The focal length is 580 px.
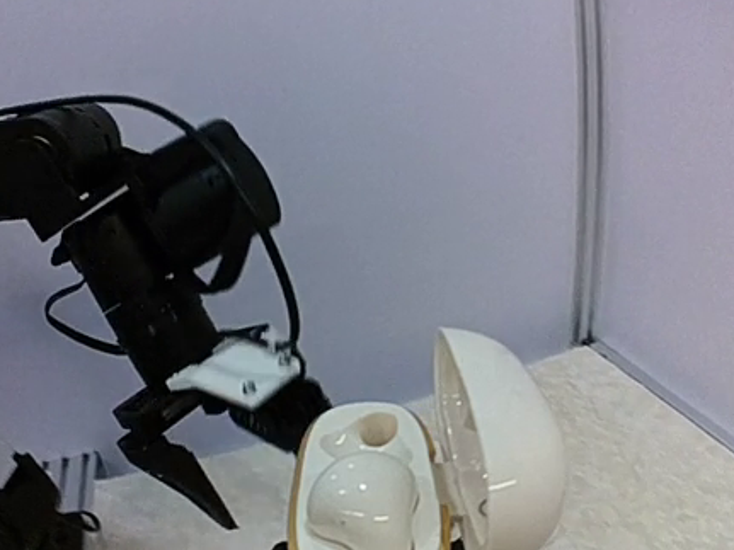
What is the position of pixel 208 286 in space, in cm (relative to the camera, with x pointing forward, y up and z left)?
(34.2, -0.7, 9.5)

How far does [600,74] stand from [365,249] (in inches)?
15.54

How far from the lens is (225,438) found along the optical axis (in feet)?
2.261

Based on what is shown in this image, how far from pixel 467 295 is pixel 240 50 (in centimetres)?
42.8

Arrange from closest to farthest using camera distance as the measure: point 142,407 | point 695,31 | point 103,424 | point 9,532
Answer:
point 142,407 → point 9,532 → point 695,31 → point 103,424

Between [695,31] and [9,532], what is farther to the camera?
[695,31]

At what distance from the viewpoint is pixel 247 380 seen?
0.296m

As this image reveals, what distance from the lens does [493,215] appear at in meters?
0.749

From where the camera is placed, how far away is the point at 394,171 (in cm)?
68.0

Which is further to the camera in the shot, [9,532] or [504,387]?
[9,532]

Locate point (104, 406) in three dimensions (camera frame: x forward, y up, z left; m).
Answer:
(0.664, -0.164, 0.327)

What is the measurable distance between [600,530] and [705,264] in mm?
331

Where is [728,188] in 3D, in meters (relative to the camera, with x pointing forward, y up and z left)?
(0.555, 0.095, -0.400)

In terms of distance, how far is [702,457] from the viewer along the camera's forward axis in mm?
565

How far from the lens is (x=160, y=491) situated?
614mm

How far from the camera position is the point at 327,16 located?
59.1 cm

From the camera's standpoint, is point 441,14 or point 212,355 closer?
point 212,355

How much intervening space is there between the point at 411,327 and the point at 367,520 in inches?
27.32

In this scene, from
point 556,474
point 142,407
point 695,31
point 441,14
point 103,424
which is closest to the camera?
point 556,474

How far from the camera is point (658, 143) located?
64.4cm

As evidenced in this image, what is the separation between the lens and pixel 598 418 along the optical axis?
2.170 feet

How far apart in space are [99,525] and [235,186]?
47.1cm

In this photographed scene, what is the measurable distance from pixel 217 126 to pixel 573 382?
605 mm
